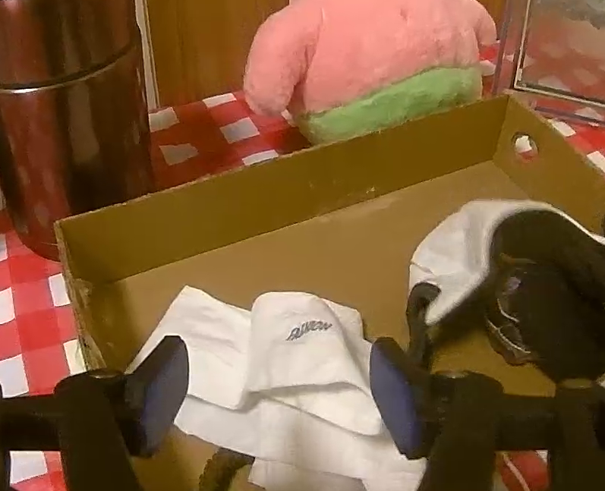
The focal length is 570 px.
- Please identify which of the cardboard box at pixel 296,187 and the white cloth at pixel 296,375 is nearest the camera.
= white cloth
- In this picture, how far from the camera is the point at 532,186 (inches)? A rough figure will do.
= 16
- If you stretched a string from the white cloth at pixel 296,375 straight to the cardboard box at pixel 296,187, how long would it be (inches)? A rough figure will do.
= 6
